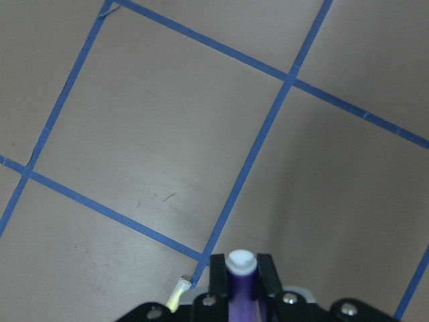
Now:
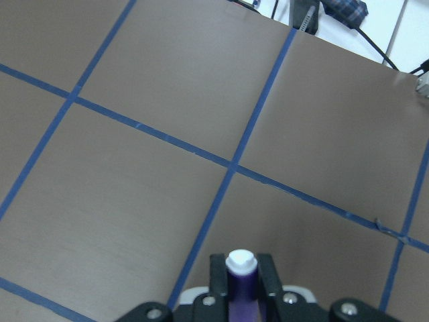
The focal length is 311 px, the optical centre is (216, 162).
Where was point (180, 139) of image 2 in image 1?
[414, 132]
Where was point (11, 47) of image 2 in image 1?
[216, 15]
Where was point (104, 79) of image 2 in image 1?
[326, 57]
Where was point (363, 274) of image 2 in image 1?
out of view
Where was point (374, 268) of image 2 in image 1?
out of view
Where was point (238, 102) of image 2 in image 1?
out of view
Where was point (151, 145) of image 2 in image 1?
[381, 139]
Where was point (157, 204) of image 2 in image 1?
[388, 206]
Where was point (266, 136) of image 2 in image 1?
out of view
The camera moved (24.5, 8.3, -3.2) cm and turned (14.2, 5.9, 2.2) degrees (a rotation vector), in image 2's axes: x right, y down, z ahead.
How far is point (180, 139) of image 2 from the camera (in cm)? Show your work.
Same point in image 1: (414, 132)
Lens distortion: small
With the camera's turn undone = (414, 132) rotated by (-14.2, -5.9, -2.2) degrees = (372, 202)
Parallax in x = 372 - 180 = 192 px
Pixels from centre = 372 - 216 = 156 px
Depth = (focal length · move right - pixels from centre · move ahead) / parallax = (311 · 24.5 - 156 · (-3.2)) / 192 = (7619.5 - (-499.2)) / 192 = 8118.7 / 192 = 42.3 cm
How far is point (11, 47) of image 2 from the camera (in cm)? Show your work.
Same point in image 1: (216, 15)
Lens distortion: small
With the camera's turn undone = (216, 15) rotated by (-14.2, -5.9, -2.2) degrees = (181, 101)
Parallax in x = 181 - 11 = 170 px
Pixels from centre = 181 - 216 = -35 px
Depth = (focal length · move right - pixels from centre · move ahead) / parallax = (311 · 24.5 - (-35) · (-3.2)) / 170 = (7619.5 - 112) / 170 = 7507.5 / 170 = 44.2 cm
